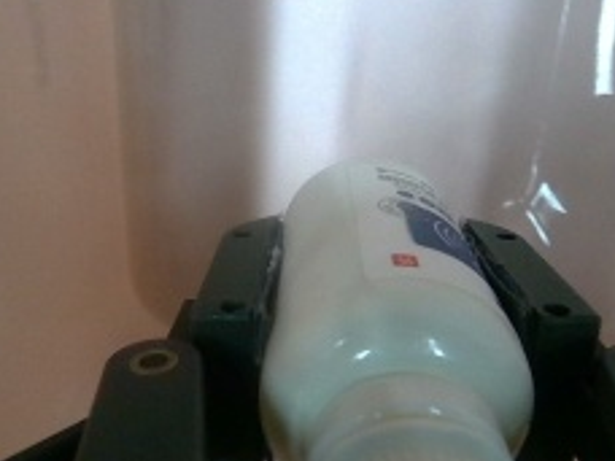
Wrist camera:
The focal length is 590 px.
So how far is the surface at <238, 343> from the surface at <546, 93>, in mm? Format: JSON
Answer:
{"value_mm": 104}
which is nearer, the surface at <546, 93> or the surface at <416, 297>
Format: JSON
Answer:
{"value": "surface at <416, 297>"}
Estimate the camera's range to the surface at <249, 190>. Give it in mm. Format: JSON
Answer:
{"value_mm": 153}
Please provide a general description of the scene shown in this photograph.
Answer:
A white bottle with a printed label lies between the two dark jaws of a gripper. Behind it is a smooth, pale surface with a pinkish tint, marked by soft bands of light and a few bright reflections.
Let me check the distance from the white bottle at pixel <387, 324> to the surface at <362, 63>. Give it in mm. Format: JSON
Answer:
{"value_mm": 88}
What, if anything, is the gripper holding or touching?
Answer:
The gripper is holding a white bottle between its jaws.
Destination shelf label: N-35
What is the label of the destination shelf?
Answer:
N-35
